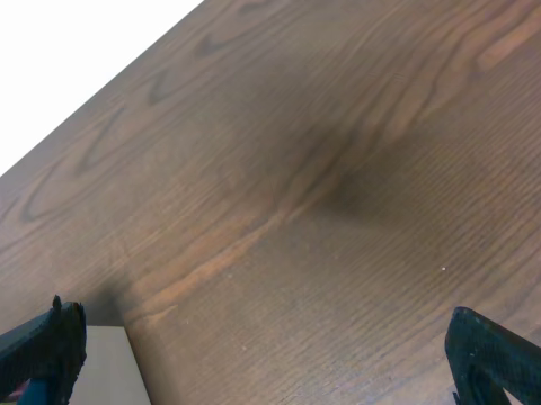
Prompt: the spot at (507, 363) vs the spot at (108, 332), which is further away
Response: spot at (108, 332)

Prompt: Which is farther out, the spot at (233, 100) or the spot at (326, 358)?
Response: spot at (233, 100)

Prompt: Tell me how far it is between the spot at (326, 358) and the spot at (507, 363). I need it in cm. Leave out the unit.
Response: 24.4

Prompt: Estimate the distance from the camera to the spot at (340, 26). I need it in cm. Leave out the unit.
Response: 40.7

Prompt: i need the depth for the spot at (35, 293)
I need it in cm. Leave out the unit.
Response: 43.8

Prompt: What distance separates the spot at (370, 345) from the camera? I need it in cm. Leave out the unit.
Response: 29.0

